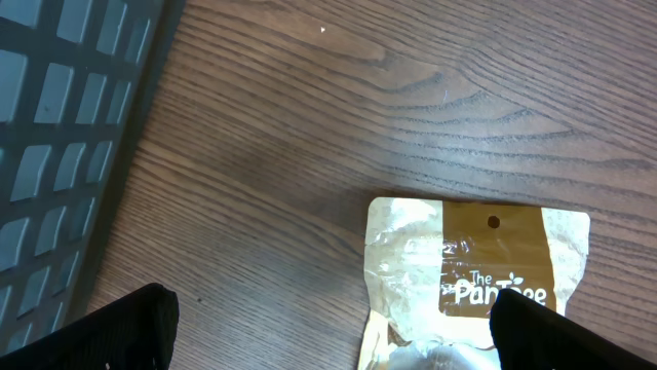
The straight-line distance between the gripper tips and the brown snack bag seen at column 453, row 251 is 4.6 inches.
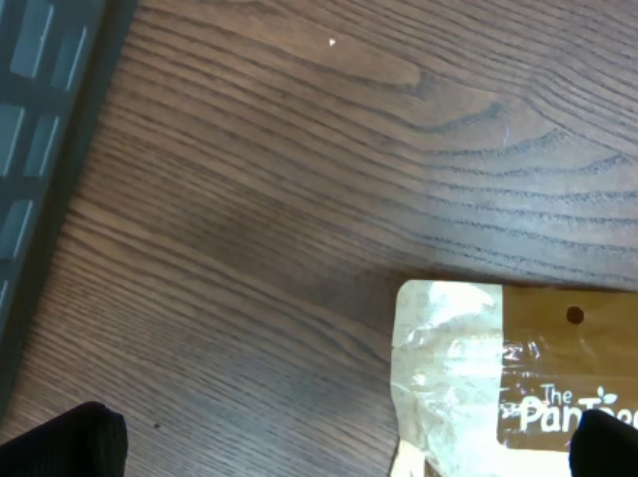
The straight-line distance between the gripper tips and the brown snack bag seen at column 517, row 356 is 4.6 inches.
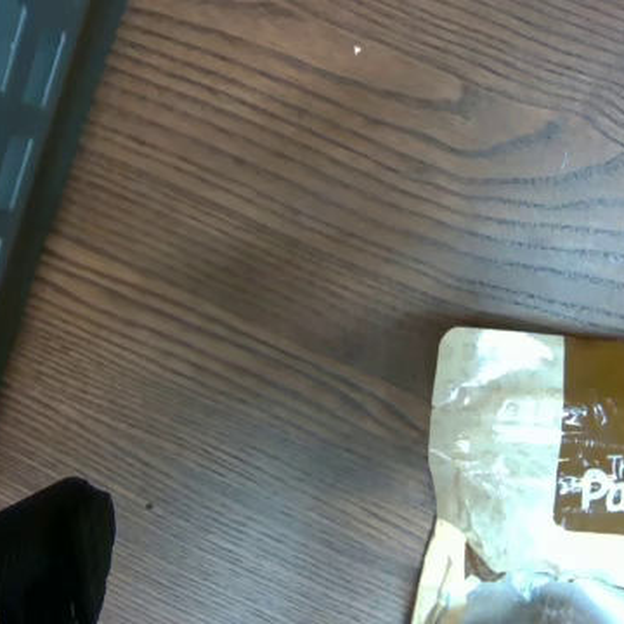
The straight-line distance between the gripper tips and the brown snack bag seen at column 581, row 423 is 4.6 inches.
